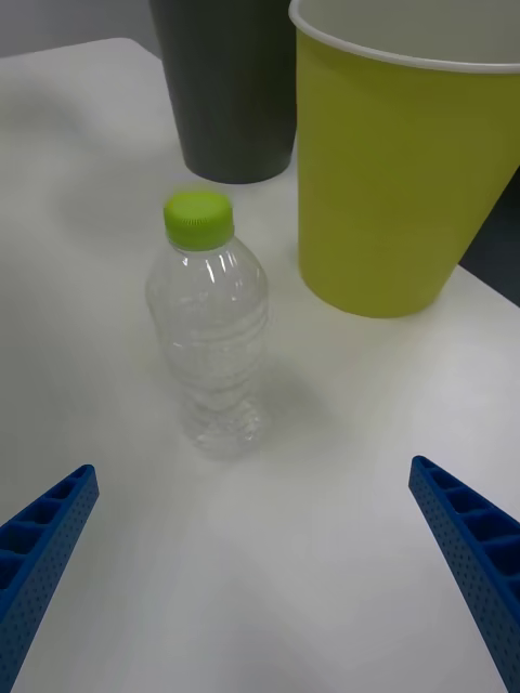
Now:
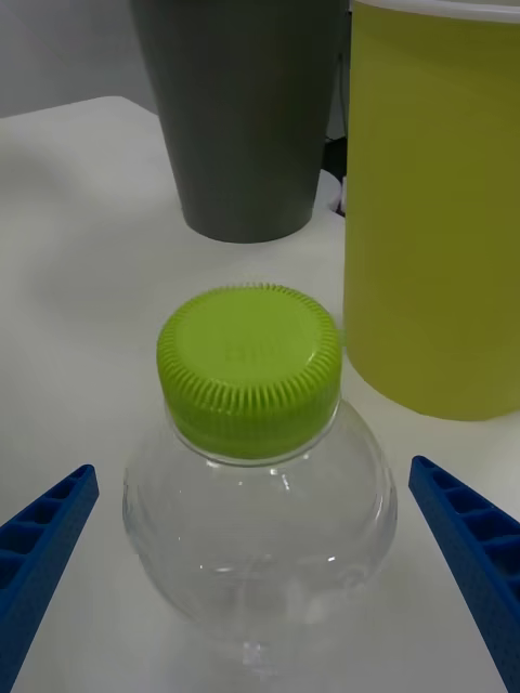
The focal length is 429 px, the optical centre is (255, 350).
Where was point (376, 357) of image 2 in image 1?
[316, 270]
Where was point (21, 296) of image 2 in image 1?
[51, 217]
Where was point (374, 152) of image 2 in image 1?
[307, 120]
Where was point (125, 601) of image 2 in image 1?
[135, 410]
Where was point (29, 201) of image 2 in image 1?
[50, 138]
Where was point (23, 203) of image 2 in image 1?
[45, 139]
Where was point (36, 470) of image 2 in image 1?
[72, 336]
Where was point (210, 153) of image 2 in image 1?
[205, 107]
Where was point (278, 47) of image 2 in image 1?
[259, 25]
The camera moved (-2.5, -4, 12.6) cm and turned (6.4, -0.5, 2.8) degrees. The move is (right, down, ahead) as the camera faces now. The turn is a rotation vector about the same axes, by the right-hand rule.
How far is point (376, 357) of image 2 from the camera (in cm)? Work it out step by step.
In image 1: (316, 270)
Lens distortion: small
Corrected for the turn = (316, 270) rotated by (-6.4, 0.5, -2.8) degrees = (316, 316)
Parallax in x = 316 − 376 = -60 px
Pixels from centre = 316 − 255 = 61 px
Depth = (focal length × move right − pixels from centre × move ahead) / parallax = (429 × (-2.5) − 61 × 12.6) / (-60) = (-1072.5 − 768.6) / (-60) = -1841.1 / (-60) = 30.7 cm
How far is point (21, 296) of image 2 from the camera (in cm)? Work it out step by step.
In image 1: (51, 217)
Lens distortion: small
Corrected for the turn = (51, 217) rotated by (-6.4, 0.5, -2.8) degrees = (56, 278)
Parallax in x = 56 − 21 = 35 px
Pixels from centre = 56 − 255 = -199 px
Depth = (focal length × move right − pixels from centre × move ahead) / parallax = (429 × (-2.5) − (-199) × 12.6) / 35 = (-1072.5 − (-2507.4)) / 35 = 1434.9 / 35 = 41.0 cm
